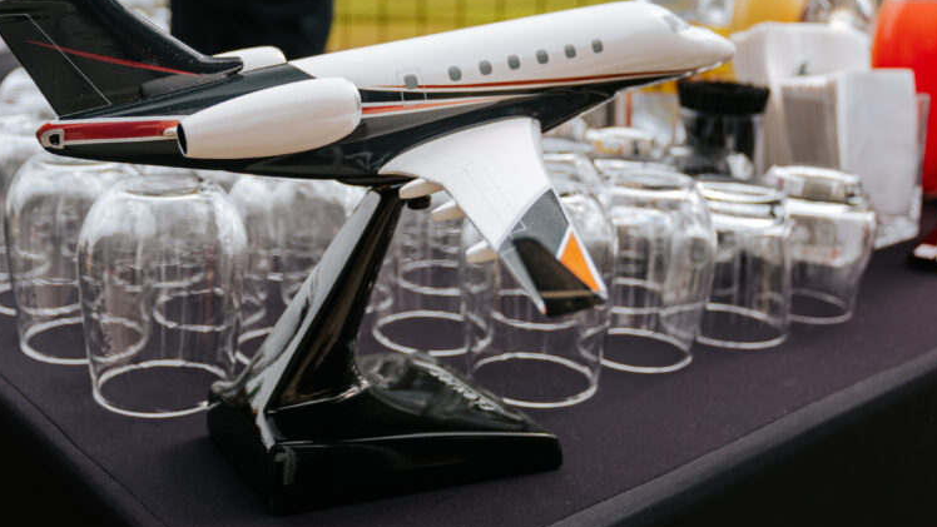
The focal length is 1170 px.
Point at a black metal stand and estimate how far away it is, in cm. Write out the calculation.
Position in the image: (360, 401)
Opposite edges: (261, 351), (555, 467)
Size in the image = sqrt((555 - 261)^2 + (467 - 351)^2) = 316 px
Actual size: about 15.6 cm
Distance = focal length * actual size / size in the image = 1170 * 15.6 / 316 = 57.8 cm
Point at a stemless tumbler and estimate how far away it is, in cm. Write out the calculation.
Position in the image: (160, 293)
Opposite edges: (152, 416), (167, 173)
Size in the image = sqrt((167 - 152)^2 + (416 - 173)^2) = 243 px
Actual size: about 13.4 cm
Distance = focal length * actual size / size in the image = 1170 * 13.4 / 243 = 64.5 cm
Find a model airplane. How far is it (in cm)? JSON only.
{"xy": [336, 98], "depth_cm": 53.2}
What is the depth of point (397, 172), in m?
0.547
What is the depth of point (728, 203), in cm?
74.0
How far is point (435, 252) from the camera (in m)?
0.807
